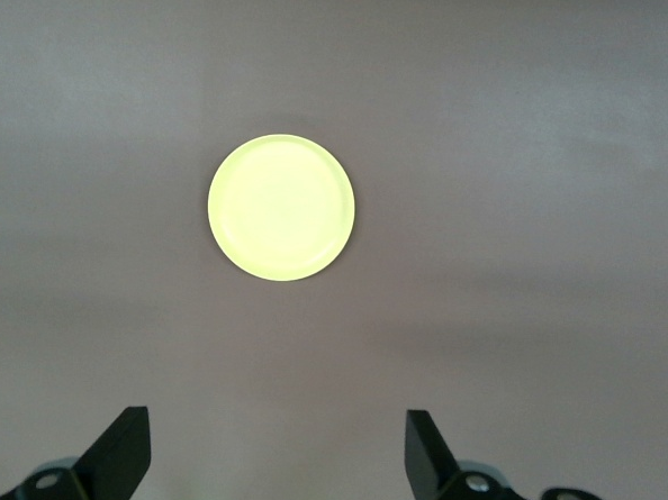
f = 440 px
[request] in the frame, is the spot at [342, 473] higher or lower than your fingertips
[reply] Lower.
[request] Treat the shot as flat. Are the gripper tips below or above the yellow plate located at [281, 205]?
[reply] Below.
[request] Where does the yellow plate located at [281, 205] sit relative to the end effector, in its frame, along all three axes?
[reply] 2.3 cm to the left, 8.7 cm up and 40.8 cm forward.
